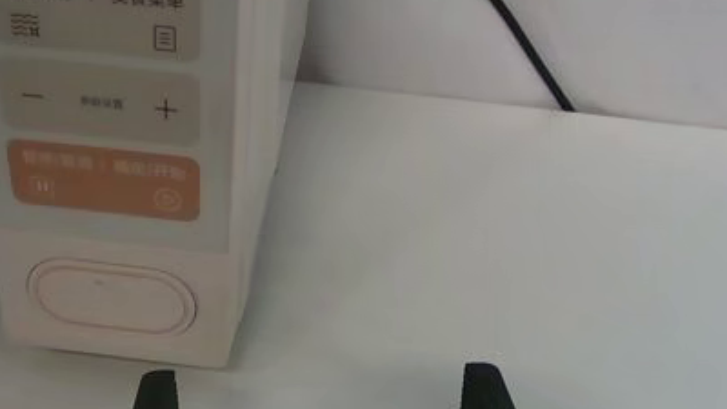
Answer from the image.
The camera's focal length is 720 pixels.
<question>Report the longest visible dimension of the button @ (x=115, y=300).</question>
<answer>5.6 cm</answer>
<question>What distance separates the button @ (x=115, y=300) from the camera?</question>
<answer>24.0 cm</answer>
